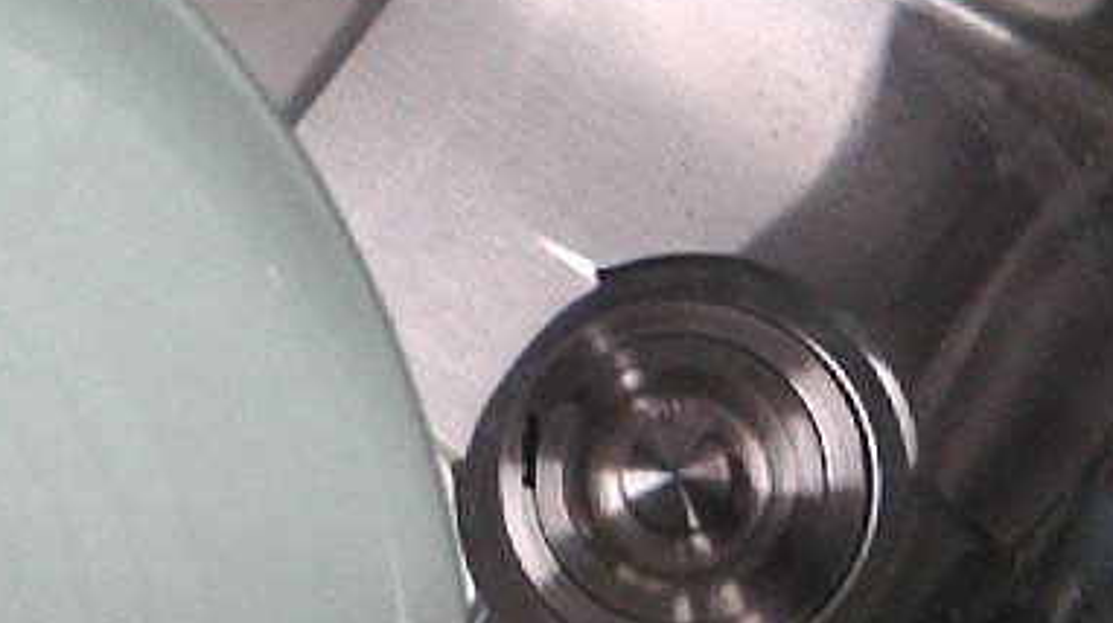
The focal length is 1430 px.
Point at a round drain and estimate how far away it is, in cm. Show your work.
Position in the image: (686, 467)
Edges: (521, 358), (839, 594)
Apparent span = √((839 - 521)² + (594 - 358)²) = 396 px
Real span ≈ 12.2 cm
Distance = focal length × real span / apparent span = 1430 × 12.2 / 396 = 44.1 cm
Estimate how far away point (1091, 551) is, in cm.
21.3
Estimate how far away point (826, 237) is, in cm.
44.6
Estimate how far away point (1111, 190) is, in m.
0.418
